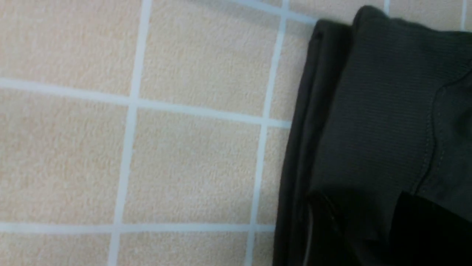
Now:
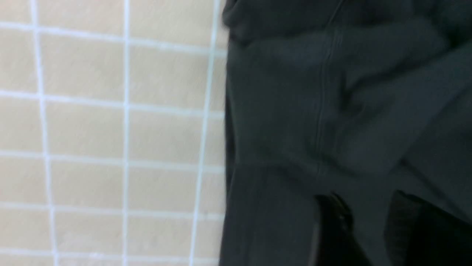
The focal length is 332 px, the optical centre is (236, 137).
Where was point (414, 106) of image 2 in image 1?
out of view
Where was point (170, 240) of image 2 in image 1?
out of view
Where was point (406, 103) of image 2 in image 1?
out of view
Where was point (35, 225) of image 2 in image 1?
out of view
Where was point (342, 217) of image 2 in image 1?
on the gripper
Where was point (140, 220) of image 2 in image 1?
out of view
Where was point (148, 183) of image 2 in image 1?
out of view
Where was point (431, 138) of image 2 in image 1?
out of view
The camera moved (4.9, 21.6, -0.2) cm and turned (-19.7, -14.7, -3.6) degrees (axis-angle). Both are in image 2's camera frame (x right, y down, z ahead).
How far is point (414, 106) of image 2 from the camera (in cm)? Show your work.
In image 1: out of view, so can't triangulate
Estimated depth: about 21.3 cm
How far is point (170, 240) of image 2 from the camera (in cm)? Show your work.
In image 1: out of view, so can't triangulate
Estimated depth: about 23.5 cm
